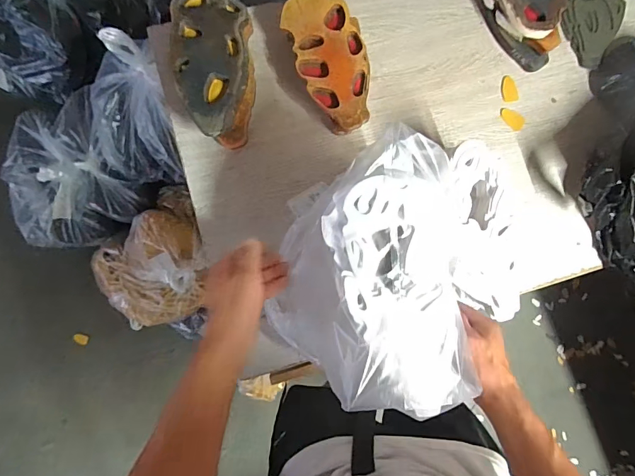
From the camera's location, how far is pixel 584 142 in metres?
0.650

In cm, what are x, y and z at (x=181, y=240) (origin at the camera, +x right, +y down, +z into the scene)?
(-31.9, 0.4, 100.3)

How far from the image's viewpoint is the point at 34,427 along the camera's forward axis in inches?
55.12

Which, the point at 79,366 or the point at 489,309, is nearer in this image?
the point at 489,309

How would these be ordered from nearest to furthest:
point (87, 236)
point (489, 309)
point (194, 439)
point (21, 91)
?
point (194, 439) → point (489, 309) → point (87, 236) → point (21, 91)

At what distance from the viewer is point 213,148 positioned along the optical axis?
2.095ft

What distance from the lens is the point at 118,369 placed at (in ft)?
4.613

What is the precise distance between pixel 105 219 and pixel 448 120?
32.32 inches

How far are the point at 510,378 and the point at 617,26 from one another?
2.248 feet

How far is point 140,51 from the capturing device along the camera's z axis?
0.809 meters

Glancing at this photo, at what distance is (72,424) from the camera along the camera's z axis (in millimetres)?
1408

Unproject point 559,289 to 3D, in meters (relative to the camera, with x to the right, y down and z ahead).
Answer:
(0.910, 0.192, 1.446)

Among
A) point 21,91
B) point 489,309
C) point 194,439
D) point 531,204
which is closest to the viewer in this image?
point 194,439

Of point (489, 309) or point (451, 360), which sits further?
point (489, 309)

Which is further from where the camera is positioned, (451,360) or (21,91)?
(21,91)

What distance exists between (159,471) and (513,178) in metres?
0.627

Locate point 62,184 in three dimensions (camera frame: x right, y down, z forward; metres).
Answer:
(-0.574, -0.124, 0.971)

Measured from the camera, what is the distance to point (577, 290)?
141.6cm

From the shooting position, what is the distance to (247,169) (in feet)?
2.139

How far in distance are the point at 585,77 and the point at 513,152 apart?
20.7cm

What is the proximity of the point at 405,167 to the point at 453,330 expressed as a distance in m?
0.181

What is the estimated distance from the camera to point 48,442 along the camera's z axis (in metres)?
1.397

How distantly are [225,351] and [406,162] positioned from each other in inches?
10.74
